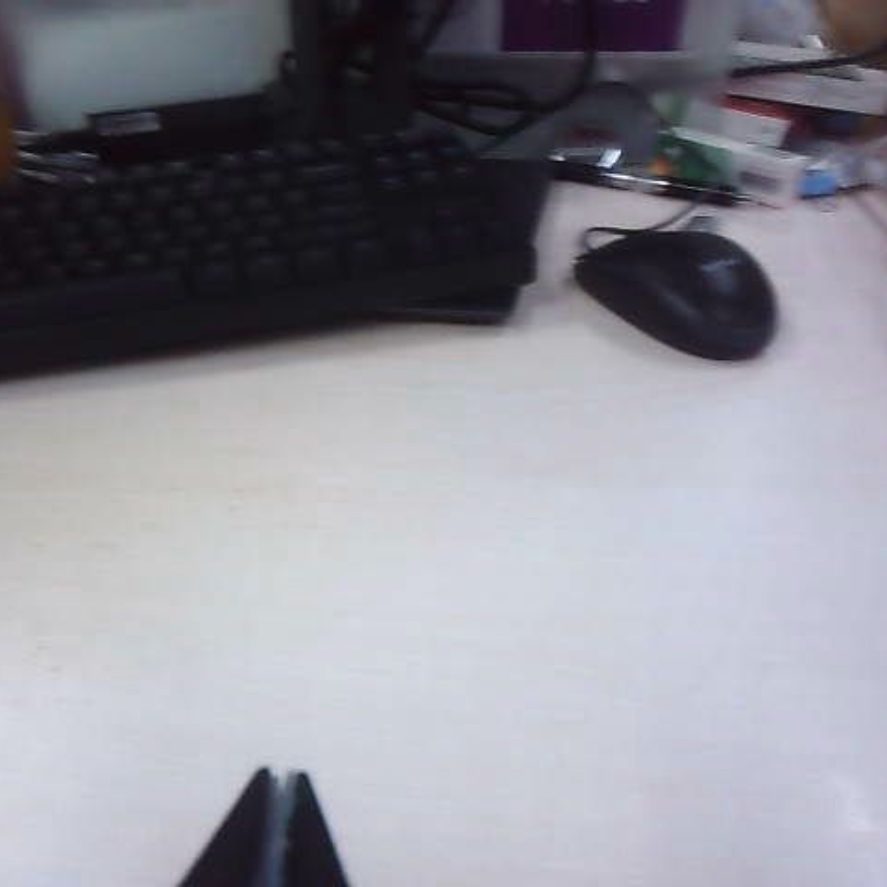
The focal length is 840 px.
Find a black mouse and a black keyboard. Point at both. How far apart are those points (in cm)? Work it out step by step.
Black mouse: at (690, 287), depth ≈ 37.7 cm
Black keyboard: at (17, 278), depth ≈ 39.4 cm
Difference in the image plane ≈ 30.8 cm
Depth difference = 39.4 − 37.7 = 1.7 cm
Total distance = √(difference in the image plane² + depth difference²) = √(30.8² + 1.7²) = 30.8 cm
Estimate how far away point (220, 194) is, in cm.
44.1
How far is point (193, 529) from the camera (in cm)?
31.2
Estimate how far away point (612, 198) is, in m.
0.539
